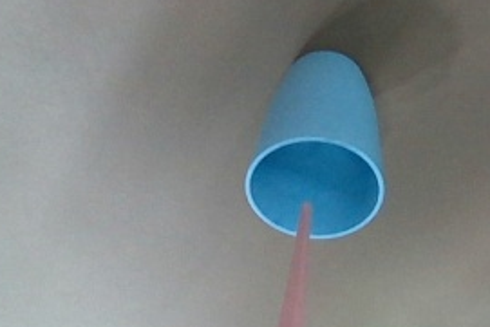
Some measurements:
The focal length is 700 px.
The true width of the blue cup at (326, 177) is 6.5 cm.
